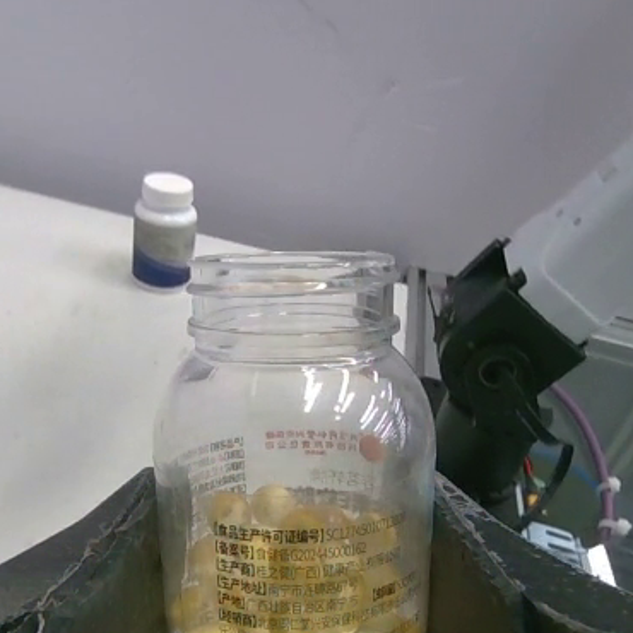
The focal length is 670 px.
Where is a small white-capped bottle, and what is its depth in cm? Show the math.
Position in the image: (166, 218)
Edge pixels: (162, 288), (167, 173)
Size in pixels = √((167 − 162)² + (288 − 173)²) = 115 px
Physical size ≈ 9.1 cm
Depth = focal length × physical size / size in pixels = 670 × 9.1 / 115 = 53.0 cm
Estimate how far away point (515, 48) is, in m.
0.572
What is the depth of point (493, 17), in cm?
56.1
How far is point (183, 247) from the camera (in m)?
0.544
